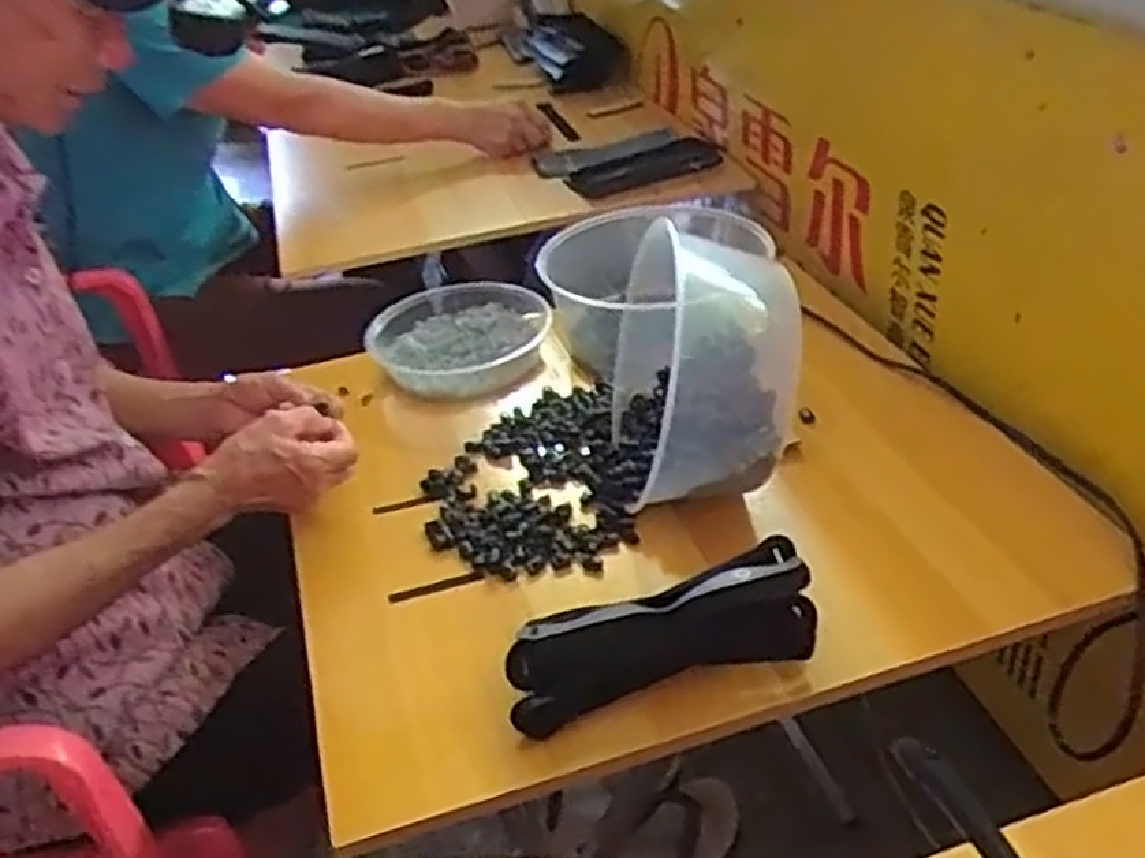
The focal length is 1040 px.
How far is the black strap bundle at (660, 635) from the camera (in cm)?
69.6
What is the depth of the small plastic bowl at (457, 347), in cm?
108.7
